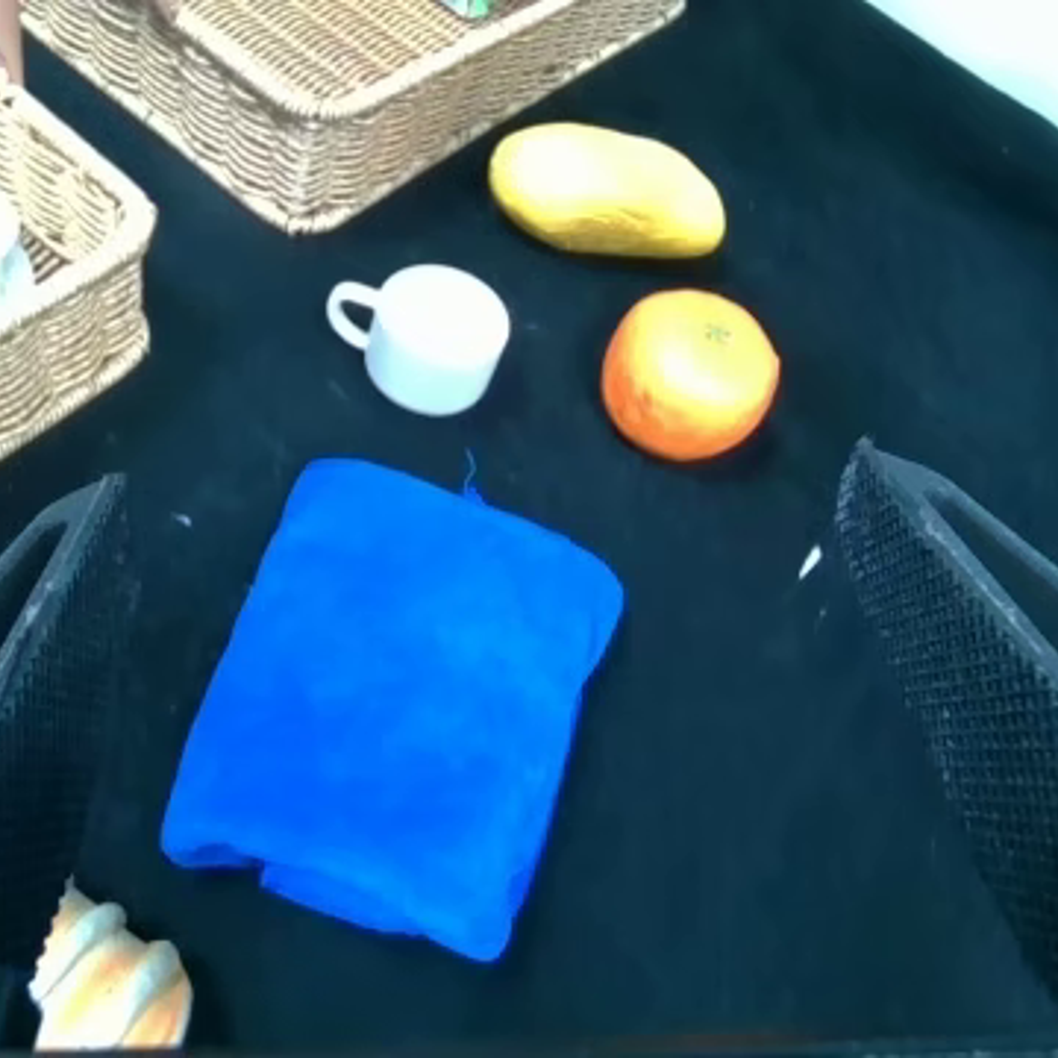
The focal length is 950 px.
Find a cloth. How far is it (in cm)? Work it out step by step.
Position in the image: (404, 706)
Edges: (230, 637), (569, 751)
Apparent size = sqrt((569 - 230)**2 + (751 - 637)**2) = 358 px
Physical size ~ 11.7 cm
Depth = focal length * physical size / apparent size = 950 * 11.7 / 358 = 31.0 cm
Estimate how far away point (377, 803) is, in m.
0.271
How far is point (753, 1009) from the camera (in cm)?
30.3
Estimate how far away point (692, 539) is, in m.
0.404
